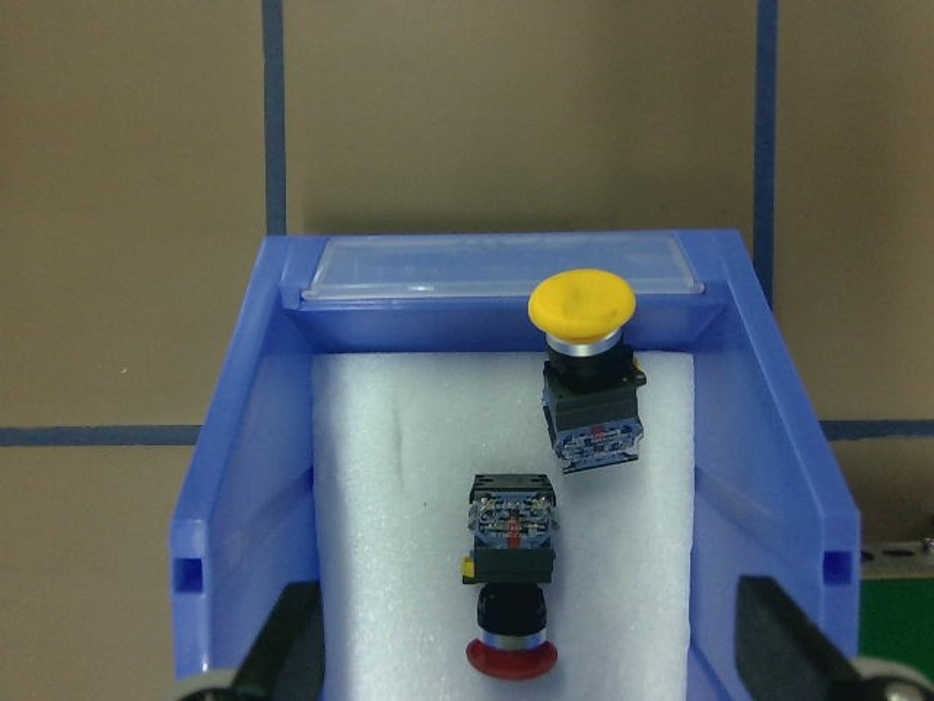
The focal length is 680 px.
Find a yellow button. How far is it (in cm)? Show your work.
Location: (578, 305)
Edge pixels: (529, 306), (634, 306)
Size in pixels = 634 - 529 = 105 px
Actual size: about 3.7 cm
Distance = focal length * actual size / size in pixels = 680 * 3.7 / 105 = 24.0 cm
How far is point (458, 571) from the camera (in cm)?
31.0
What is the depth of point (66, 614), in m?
0.343
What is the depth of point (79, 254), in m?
0.335
